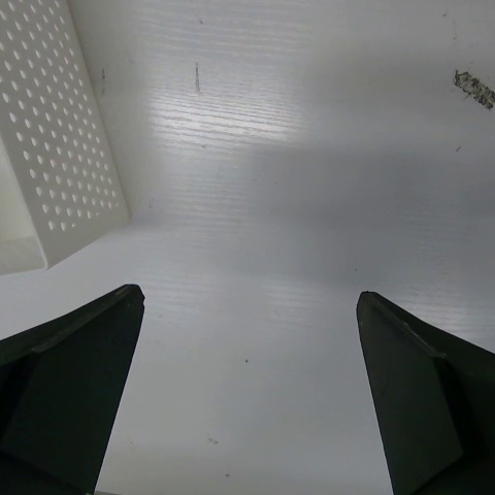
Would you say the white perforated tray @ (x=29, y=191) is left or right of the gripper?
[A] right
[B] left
B
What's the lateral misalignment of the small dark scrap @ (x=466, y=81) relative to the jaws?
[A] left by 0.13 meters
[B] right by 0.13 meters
B
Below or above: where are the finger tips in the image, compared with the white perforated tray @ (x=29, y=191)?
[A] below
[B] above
A
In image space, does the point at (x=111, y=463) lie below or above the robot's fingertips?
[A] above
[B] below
B
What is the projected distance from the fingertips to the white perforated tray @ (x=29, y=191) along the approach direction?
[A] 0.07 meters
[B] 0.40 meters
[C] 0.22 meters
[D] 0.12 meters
A
